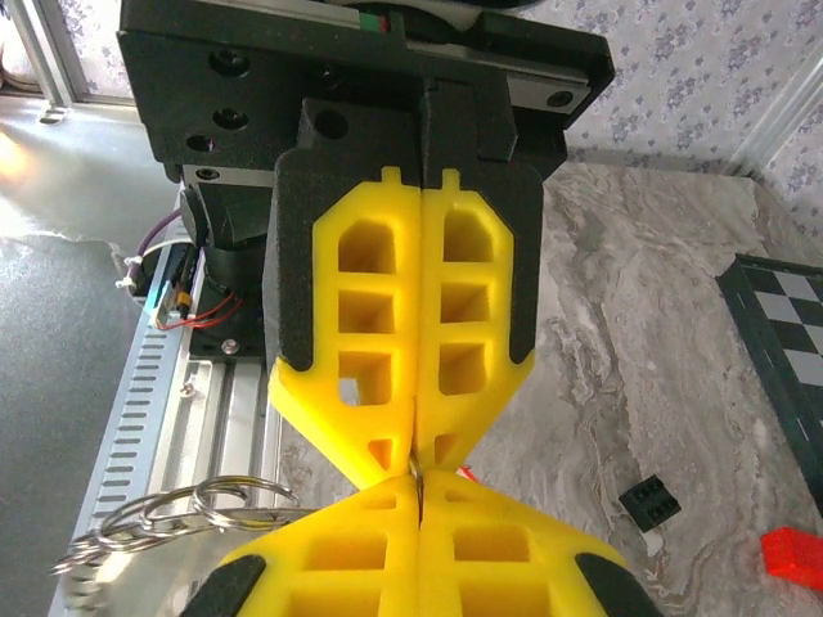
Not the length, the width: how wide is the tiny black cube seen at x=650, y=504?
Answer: 3.5 cm
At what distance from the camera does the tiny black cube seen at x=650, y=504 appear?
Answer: 39.4 cm
